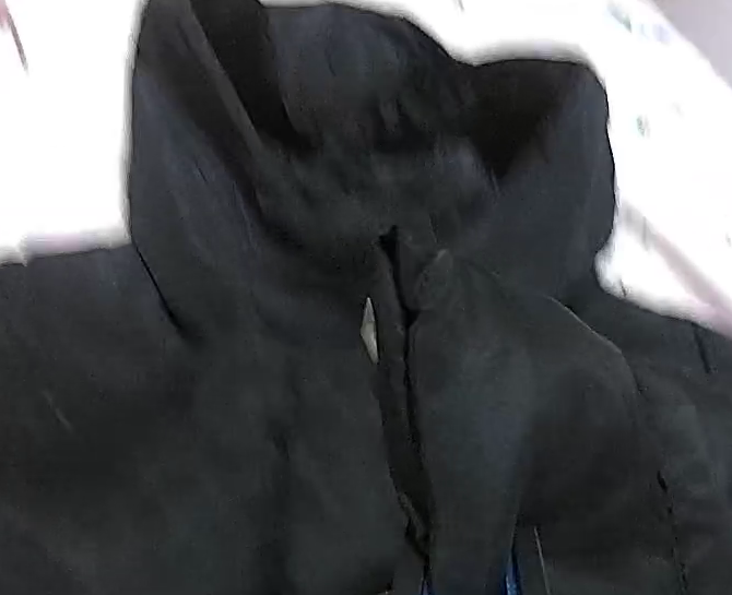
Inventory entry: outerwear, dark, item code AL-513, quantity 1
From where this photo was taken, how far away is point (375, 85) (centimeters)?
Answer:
about 42.9 cm
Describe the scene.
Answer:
A dark jacket with a tall collar fills most of the view, with an opening running down its front. Behind it is a bright, whitish surface that looks washed out. The picture is somewhat blurry.
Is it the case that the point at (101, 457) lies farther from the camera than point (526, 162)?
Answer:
nope
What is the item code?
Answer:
AL-513
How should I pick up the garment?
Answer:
Grip a thick fold of the fabric near the collar and lift slowly, keeping clear of the front opening so it doesn't snag.
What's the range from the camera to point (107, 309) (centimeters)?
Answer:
about 26.6 cm
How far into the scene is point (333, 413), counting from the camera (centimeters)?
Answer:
about 25.1 cm
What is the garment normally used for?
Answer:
It is worn over other clothes to keep the upper body warm and protected from the weather.
